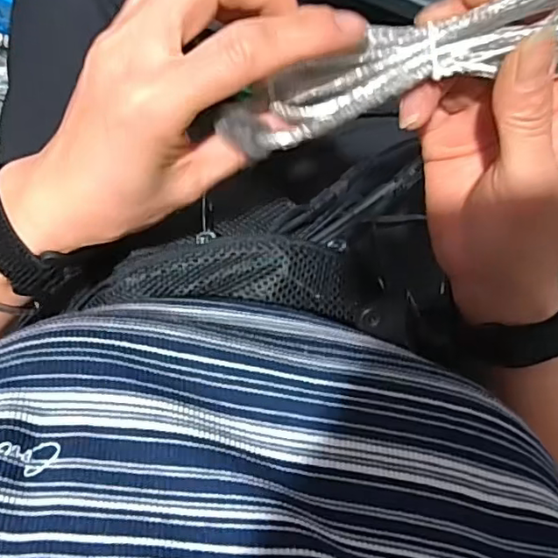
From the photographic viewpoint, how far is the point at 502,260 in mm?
261

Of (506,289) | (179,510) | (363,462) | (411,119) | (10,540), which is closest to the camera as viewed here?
(10,540)

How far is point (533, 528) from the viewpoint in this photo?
21.2cm

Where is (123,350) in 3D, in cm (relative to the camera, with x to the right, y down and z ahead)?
(-6.2, 2.9, 21.5)

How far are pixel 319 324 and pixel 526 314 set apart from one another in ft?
0.320

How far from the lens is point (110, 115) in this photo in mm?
211

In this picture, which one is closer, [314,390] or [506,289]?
[314,390]

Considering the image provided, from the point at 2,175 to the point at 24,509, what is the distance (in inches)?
6.23

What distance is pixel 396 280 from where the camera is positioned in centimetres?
45.0

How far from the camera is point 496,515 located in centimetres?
21.3

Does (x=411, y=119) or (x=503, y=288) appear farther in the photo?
(x=503, y=288)

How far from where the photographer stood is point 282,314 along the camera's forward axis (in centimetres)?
28.7

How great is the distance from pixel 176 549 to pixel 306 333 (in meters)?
0.127

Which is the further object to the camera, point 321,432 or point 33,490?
point 321,432

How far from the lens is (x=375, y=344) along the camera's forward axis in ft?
0.912

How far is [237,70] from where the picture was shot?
0.201m

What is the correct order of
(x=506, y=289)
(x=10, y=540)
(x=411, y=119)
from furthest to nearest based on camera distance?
(x=506, y=289) → (x=411, y=119) → (x=10, y=540)

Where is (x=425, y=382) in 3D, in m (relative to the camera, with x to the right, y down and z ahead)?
(0.063, 0.047, 0.248)

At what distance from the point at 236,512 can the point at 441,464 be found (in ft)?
0.289

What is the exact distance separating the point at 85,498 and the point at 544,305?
224 mm

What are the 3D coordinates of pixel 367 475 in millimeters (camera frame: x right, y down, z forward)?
(33, 76, 211)

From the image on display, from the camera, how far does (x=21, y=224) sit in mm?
246
